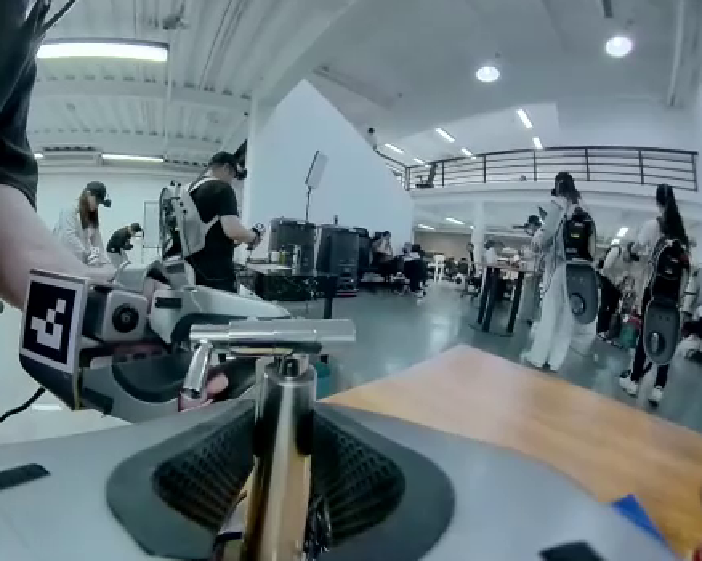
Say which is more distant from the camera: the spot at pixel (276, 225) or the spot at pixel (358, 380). spot at pixel (276, 225)
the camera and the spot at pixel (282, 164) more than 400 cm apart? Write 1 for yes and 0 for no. 0
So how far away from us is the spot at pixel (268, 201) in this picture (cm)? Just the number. 274
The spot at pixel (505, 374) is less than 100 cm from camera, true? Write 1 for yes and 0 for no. 1
